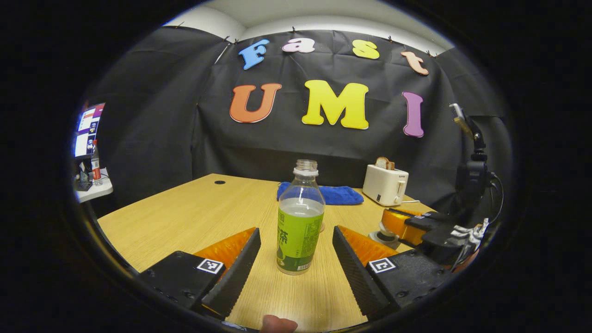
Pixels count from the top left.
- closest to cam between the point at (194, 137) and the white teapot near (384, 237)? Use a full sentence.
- Measured from the camera, the closer of the point at (194, 137) and the white teapot near (384, 237) is the white teapot near (384, 237).
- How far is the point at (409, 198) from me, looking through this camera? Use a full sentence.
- In this image, the depth of the point at (409, 198) is roughly 56.3 centimeters.
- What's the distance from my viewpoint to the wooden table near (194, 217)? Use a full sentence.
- The wooden table near (194, 217) is at a depth of 29.6 centimeters.
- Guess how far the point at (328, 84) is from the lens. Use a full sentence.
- The z-distance from the camera to the point at (328, 84) is 63.7 centimeters.
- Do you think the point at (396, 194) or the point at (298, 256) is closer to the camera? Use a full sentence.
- Between the point at (396, 194) and the point at (298, 256), the lens is nearest to the point at (298, 256).
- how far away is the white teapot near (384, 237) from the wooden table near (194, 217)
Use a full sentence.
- The vector from the wooden table near (194, 217) to the white teapot near (384, 237) has a length of 42.4 centimeters.
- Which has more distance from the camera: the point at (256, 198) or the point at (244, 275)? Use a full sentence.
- Between the point at (244, 275) and the point at (256, 198), the one lying at greater depth is the point at (256, 198).
